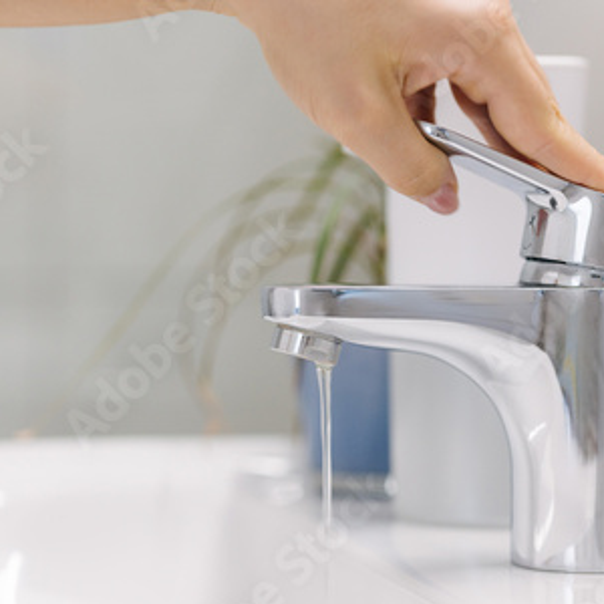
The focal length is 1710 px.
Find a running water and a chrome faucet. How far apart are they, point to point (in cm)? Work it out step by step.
Running water: at (325, 445), depth ~ 58.2 cm
Chrome faucet: at (538, 361), depth ~ 56.8 cm
Gap in the image plane ~ 7.6 cm
Depth gap = 58.2 - 56.8 = 1.4 cm
Straight-line distance = sqrt(gap in the image plane**2 + depth gap**2) = sqrt(7.6**2 + 1.4**2) = 7.7 cm
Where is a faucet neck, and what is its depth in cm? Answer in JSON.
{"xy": [580, 276], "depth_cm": 56.0}
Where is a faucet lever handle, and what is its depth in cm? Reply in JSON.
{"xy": [566, 214], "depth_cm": 54.6}
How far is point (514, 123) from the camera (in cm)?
57.2
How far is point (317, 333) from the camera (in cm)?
55.6
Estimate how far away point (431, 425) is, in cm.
66.9
